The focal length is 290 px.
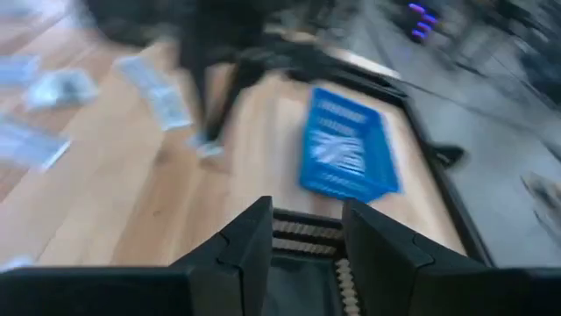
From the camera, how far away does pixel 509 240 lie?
6.754ft

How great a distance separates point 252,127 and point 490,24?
5672 mm

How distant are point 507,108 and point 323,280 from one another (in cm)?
506.5

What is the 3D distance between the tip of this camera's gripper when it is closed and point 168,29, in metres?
0.165

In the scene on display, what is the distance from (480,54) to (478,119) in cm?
203.4

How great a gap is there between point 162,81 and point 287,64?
21.8 cm

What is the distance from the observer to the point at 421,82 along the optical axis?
3533 mm

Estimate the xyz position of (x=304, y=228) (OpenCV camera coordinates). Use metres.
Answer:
(0.021, 0.062, 0.252)

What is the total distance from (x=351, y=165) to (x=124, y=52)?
34.7 cm

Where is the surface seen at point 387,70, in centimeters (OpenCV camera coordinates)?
(26.5, -21.8, 70.8)

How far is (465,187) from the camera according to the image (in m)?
2.316

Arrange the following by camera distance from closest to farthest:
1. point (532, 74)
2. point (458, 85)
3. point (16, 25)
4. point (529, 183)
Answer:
point (16, 25) < point (529, 183) < point (458, 85) < point (532, 74)

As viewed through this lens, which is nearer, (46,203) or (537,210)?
(46,203)

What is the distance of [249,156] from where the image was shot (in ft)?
1.129

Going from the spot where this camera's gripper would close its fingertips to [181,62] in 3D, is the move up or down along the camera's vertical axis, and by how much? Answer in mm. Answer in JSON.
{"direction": "up", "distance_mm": 90}

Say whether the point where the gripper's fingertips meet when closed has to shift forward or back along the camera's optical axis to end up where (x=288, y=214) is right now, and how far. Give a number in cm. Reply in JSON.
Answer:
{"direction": "forward", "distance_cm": 13.1}

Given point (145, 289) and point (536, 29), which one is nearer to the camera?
point (145, 289)

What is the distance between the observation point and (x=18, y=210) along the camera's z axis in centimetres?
21.7

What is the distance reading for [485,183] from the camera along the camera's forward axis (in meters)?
2.478

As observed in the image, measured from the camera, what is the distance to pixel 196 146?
1.066ft

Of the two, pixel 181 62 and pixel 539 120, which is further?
pixel 539 120

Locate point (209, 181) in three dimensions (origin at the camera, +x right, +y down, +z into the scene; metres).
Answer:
(-0.075, 0.024, 0.299)

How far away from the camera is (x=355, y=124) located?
1.400 feet

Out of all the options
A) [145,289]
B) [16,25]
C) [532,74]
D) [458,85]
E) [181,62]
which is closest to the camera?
[145,289]

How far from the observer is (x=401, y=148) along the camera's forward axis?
49.0cm

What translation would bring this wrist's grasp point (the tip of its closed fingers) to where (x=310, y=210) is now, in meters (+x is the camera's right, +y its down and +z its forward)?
(0.023, 0.040, 0.216)

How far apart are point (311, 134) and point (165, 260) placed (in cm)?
19.5
